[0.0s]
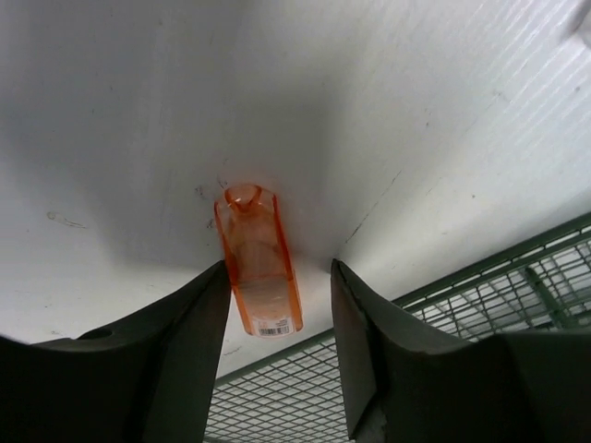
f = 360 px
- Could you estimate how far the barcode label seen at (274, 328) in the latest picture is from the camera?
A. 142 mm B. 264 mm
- A
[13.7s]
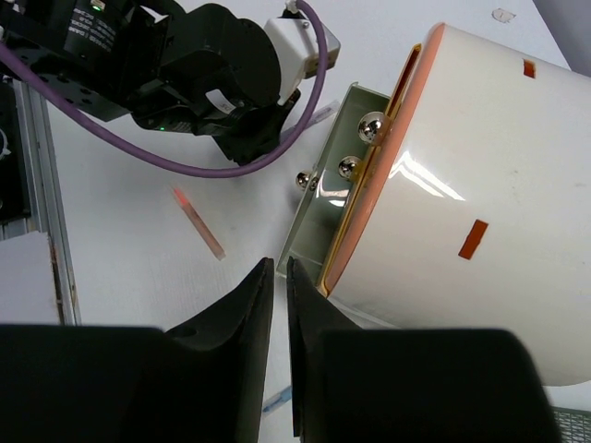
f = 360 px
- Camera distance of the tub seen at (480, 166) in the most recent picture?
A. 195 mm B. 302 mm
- A
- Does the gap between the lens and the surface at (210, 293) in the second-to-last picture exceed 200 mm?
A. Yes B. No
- B
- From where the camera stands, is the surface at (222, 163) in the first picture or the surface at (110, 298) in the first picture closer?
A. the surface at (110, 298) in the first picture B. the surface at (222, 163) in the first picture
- B
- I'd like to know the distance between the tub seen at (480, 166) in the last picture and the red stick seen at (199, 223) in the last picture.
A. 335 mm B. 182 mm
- A
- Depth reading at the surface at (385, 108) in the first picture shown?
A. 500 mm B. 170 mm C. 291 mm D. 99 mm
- D
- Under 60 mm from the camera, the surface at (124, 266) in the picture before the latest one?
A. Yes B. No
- B
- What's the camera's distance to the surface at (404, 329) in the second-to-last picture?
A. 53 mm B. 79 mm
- B
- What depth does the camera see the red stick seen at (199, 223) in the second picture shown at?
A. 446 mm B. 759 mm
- A
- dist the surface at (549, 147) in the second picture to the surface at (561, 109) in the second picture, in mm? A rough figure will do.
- 27 mm
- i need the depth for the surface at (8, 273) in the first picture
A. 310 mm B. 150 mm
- B
